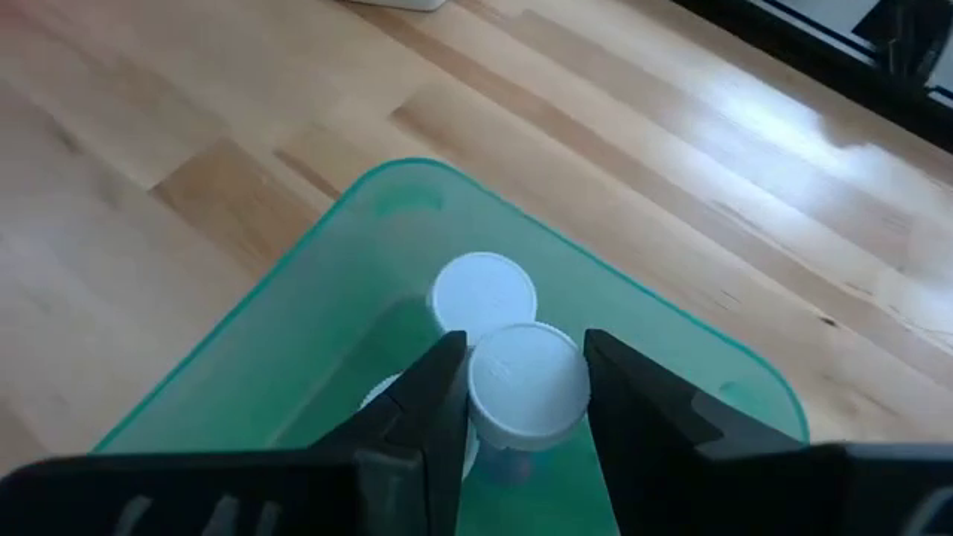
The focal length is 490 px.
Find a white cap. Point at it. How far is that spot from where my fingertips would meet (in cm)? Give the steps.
Where the fingertips would meet: at (534, 352), depth ≈ 10.9 cm
White cap: at (527, 364), depth ≈ 9.9 cm
Forward = object depth - fingertip depth = 9.9 - 10.9 = -1.0 cm
Right of the fingertips ≈ -0.2 cm
Down from the fingertips ≈ 0.1 cm
Distance = sqrt(forward^2 + right^2 + down^2) = sqrt((-1.0)^2 + (-0.2)^2 + 0.1^2) = 1.0 cm
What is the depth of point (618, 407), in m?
0.08
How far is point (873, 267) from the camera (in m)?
0.21
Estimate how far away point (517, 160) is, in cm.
21.7
